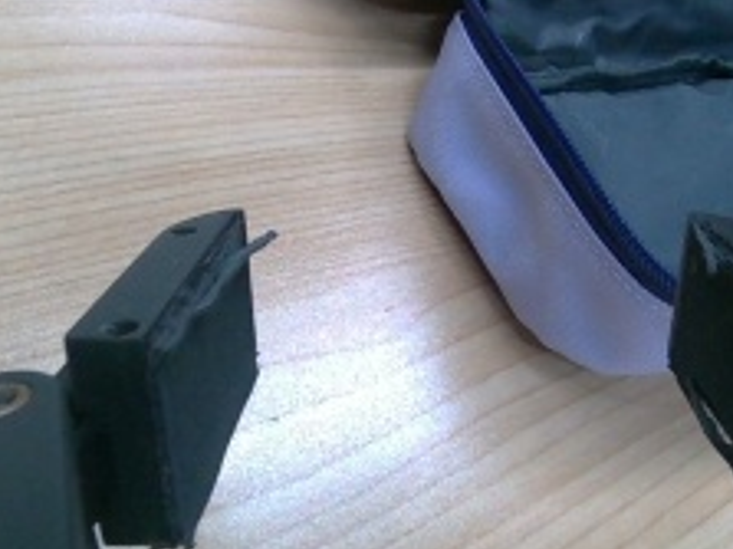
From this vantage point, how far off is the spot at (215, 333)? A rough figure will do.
About 8 cm.

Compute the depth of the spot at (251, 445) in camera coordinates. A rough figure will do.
About 15 cm.

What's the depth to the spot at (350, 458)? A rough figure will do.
About 15 cm.

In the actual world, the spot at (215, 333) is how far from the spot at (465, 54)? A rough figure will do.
About 12 cm.

